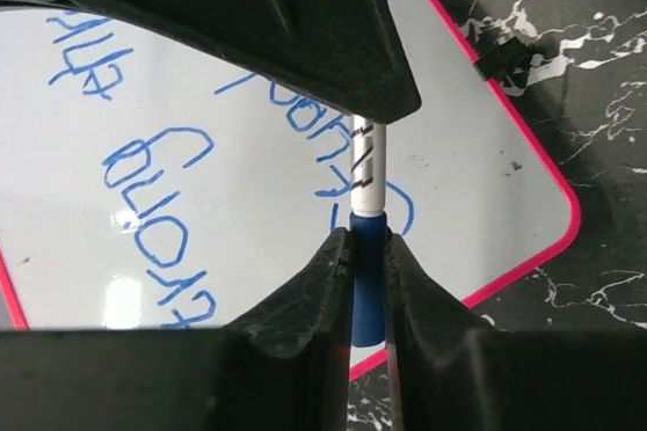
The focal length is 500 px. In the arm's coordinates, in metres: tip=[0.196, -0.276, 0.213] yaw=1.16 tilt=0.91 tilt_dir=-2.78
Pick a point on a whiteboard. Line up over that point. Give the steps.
Whiteboard: at (154, 168)
Spot straight below the gripper: (367, 238)
Error right in the picture ≈ -0.183 m
Error up in the picture ≈ -0.014 m (measured in the arm's xy plane; from this camera angle, the point appears above the landing spot)
Picture right, in the arm's axes = (cos(yaw), sin(yaw)) = (cos(1.16), sin(1.16)) = (0.399, 0.917)
Picture up, in the arm's axes = (-sin(yaw), cos(yaw)) = (-0.917, 0.399)
Move = error right × picture right + error up × picture up = -0.183 × (0.399, 0.917) + (-0.014) × (-0.917, 0.399) = (-0.060, -0.173) m
Target = tip + move = (0.196, -0.276) + (-0.060, -0.173) = (0.136, -0.449) m
Length of the move = √((-0.060)² + (-0.173)²) = 0.183 m
Lined up to begin with (within 0.02 m)? 0.183 ≥ 0.02, so no
